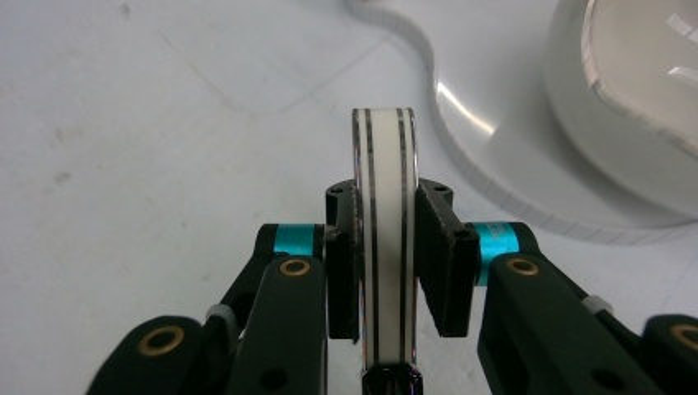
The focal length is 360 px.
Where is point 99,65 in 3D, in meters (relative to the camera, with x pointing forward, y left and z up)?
(0.241, 0.169, 0.090)

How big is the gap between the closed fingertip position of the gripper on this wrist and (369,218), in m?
0.024

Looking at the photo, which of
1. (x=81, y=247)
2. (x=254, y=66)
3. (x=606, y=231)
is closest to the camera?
(x=606, y=231)

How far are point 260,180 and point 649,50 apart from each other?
0.208 m

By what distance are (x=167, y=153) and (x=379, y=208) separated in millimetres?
163

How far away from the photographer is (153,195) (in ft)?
0.631

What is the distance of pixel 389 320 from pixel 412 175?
0.038 meters

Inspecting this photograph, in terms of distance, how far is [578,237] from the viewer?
0.545ft

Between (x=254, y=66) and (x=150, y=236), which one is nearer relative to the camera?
(x=150, y=236)

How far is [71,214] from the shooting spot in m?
0.190

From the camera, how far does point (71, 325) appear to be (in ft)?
0.539

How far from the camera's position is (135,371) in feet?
0.160

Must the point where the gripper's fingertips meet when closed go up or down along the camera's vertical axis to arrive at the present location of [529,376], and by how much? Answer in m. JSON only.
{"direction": "down", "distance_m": 0.021}

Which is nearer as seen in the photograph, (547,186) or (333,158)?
(547,186)

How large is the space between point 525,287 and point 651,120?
92 mm

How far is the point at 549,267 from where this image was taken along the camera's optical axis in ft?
0.226

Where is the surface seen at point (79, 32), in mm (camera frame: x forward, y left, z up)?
(258, 195, 120)

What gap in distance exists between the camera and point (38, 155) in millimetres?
210

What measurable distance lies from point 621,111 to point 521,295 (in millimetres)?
95

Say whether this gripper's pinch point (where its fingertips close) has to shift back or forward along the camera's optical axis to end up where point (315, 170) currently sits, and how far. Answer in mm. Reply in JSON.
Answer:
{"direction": "forward", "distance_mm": 81}

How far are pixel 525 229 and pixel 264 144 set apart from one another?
0.505 ft

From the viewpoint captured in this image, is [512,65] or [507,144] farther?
[512,65]

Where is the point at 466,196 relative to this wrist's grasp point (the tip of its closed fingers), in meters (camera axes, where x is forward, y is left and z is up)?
(0.068, -0.051, 0.007)

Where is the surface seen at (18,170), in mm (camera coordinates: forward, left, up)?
(206, 191, 15)

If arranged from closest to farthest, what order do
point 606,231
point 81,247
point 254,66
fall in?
point 606,231
point 81,247
point 254,66

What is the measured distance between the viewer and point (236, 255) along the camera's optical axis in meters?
0.174

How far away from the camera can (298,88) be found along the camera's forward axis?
8.65 inches
